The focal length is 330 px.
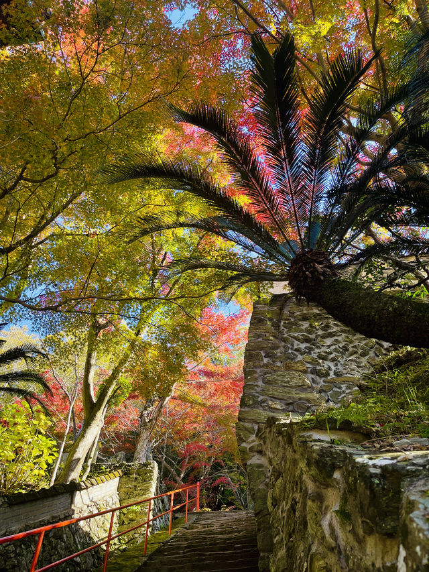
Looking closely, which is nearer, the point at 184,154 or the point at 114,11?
the point at 114,11

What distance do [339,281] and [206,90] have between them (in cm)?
501

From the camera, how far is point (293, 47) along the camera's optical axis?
10.3 ft

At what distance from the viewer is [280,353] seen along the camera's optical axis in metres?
5.63

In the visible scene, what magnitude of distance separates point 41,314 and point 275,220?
185 inches

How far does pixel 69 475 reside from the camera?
6816mm

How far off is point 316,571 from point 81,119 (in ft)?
17.8

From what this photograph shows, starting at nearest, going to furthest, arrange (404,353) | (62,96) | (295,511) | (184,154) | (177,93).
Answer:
1. (295,511)
2. (404,353)
3. (62,96)
4. (177,93)
5. (184,154)

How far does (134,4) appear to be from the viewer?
16.9 ft

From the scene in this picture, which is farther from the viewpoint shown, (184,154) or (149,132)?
(184,154)

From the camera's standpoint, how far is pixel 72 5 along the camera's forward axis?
436 cm

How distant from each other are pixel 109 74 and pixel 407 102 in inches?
168

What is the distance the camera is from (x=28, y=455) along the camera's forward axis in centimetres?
592

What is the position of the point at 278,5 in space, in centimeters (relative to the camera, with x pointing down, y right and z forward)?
(-501, 114, 597)

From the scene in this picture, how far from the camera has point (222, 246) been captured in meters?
7.83

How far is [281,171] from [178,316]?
4.02 m

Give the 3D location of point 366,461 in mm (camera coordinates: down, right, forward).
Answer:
(671, 582, 1277)

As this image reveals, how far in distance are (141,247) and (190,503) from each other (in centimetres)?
1035

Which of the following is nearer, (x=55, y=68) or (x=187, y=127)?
(x=55, y=68)

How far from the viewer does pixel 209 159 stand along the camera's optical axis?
8664 millimetres

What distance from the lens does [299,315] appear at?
246 inches

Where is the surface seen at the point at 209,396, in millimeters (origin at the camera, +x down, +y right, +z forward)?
(4032, -183, 12195)

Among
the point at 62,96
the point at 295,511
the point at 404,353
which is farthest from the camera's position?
the point at 62,96
